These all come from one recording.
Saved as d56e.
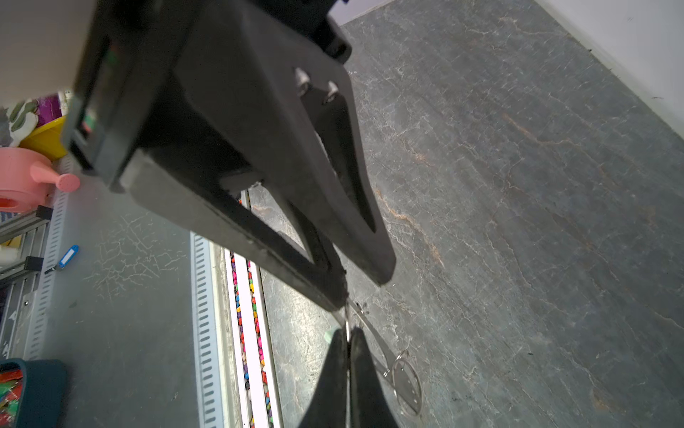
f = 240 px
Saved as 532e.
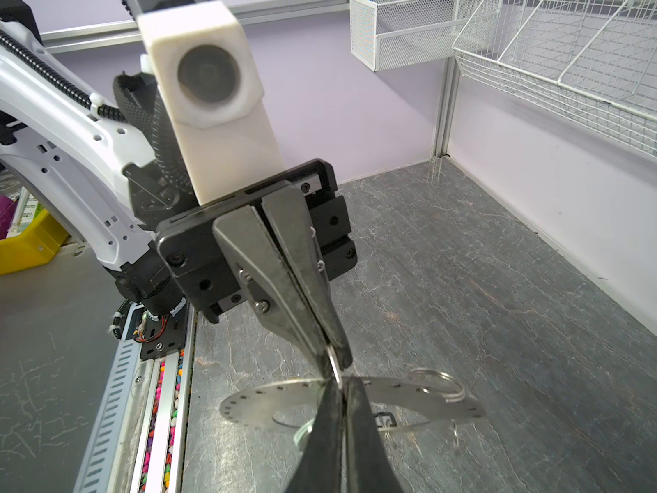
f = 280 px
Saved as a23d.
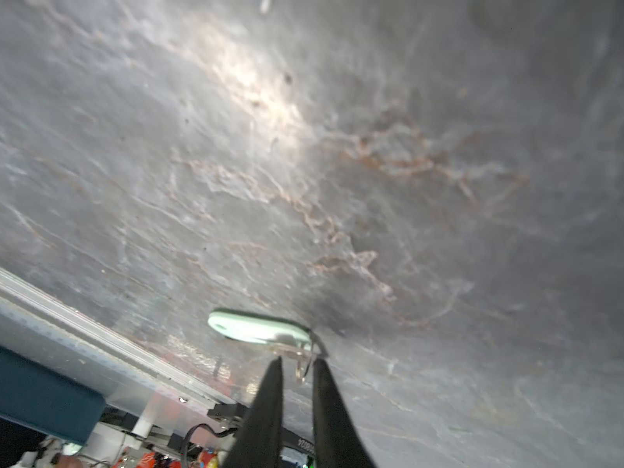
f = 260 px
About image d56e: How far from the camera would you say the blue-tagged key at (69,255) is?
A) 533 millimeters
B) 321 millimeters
A)
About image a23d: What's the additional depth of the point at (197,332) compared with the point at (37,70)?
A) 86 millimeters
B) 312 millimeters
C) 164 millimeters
A)
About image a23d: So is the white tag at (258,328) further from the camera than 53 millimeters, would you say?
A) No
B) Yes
B)
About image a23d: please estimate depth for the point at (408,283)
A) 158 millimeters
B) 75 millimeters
B)
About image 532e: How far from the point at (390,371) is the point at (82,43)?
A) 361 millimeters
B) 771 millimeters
B)
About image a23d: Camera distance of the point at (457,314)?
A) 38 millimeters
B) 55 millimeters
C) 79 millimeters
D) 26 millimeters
C)
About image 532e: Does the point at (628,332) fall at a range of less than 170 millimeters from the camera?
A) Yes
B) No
B)
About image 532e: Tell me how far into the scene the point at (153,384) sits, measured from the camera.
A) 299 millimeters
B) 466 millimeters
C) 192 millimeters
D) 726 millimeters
B)
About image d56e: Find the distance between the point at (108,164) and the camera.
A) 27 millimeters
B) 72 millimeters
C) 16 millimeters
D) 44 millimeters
B)
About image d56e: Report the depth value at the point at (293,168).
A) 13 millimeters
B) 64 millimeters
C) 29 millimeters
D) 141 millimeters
B)
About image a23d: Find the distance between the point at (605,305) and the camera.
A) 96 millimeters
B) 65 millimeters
B)
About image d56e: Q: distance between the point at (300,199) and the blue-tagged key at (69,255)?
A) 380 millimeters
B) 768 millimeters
B)
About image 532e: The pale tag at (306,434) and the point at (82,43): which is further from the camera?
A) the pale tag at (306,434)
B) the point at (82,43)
B)
